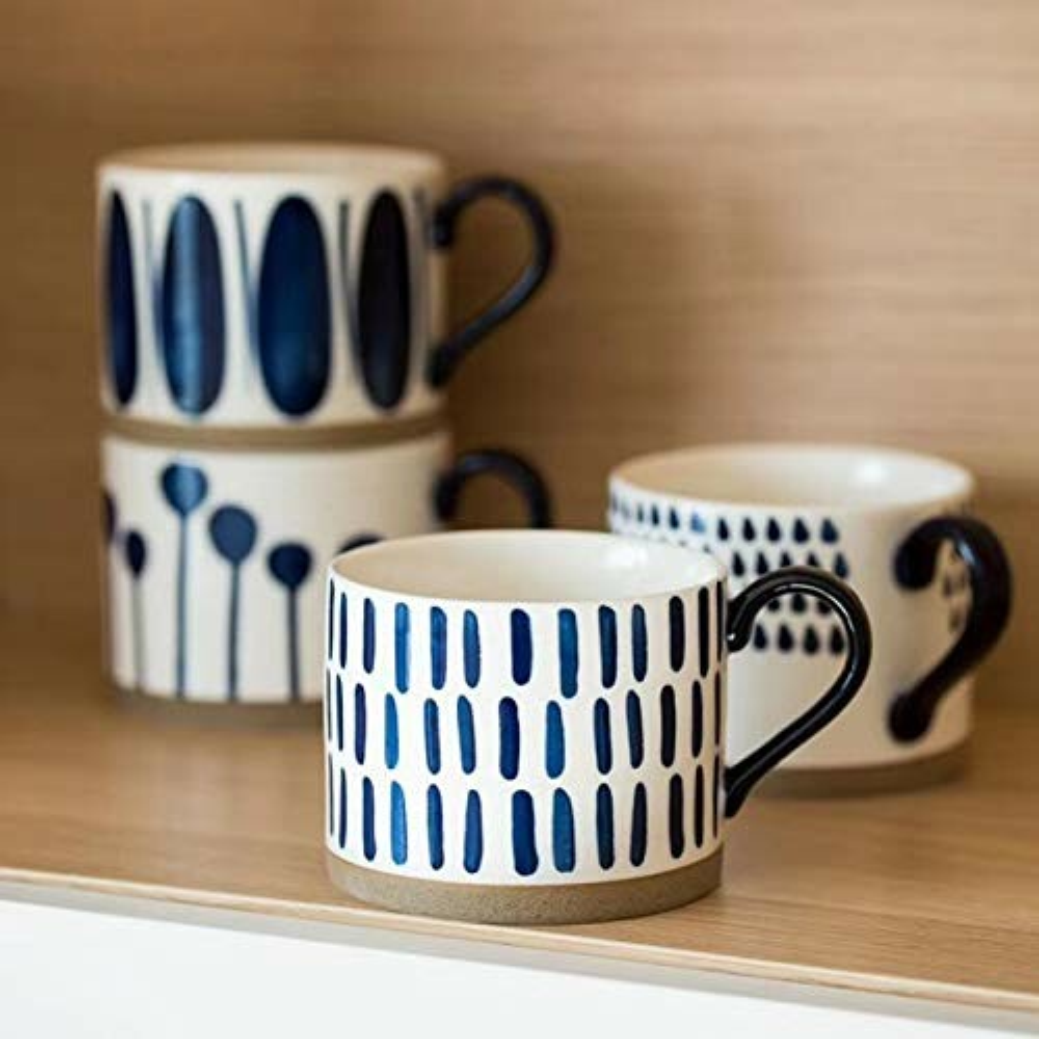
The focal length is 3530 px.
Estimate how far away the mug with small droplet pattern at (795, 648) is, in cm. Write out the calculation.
Endpoints: (613, 530), (994, 530)
Real size ~ 9.6 cm
Size in pixels = 994 - 613 = 381 px
Depth = focal length * real size / size in pixels = 3530 * 9.6 / 381 = 88.9 cm
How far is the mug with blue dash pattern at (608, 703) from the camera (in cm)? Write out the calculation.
Endpoints: (323, 676), (866, 676)
Real size ~ 12.2 cm
Size in pixels = 866 - 323 = 543 px
Depth = focal length * real size / size in pixels = 3530 * 12.2 / 543 = 79.3 cm
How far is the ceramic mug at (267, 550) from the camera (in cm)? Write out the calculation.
Endpoints: (104, 530), (550, 522)
Real size ~ 12.1 cm
Size in pixels = sqrt((550 - 104)**2 + (530 - 522)**2) = 446 px
Depth = focal length * real size / size in pixels = 3530 * 12.1 / 446 = 95.8 cm
